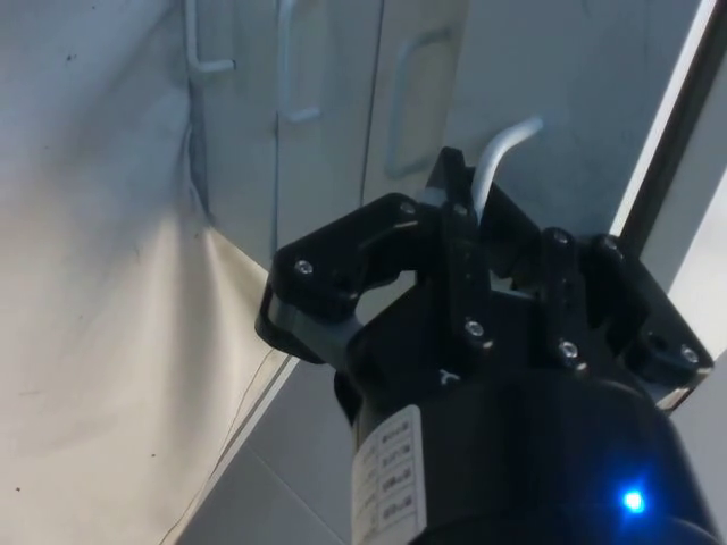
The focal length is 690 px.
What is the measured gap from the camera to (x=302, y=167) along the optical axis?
417mm

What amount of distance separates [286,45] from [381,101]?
6.4 centimetres

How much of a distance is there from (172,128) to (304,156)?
0.117 m

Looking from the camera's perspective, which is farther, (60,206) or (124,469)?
(124,469)

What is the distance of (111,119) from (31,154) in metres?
0.053

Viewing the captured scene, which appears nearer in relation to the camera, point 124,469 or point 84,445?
point 84,445

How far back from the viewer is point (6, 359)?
1.573ft

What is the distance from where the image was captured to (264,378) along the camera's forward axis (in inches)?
28.05

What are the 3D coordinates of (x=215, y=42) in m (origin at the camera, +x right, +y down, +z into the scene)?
(-0.092, -0.147, 0.423)

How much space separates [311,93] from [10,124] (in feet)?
0.571

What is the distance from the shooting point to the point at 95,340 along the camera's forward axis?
0.523 meters

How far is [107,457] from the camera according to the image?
1.985 feet

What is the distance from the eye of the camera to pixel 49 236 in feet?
1.481

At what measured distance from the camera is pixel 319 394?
1.420m

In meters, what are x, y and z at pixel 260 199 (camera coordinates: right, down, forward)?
(-0.071, -0.057, 0.463)

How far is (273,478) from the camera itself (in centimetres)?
142.8

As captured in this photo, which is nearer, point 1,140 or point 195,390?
point 1,140

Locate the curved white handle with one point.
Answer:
(500,148)
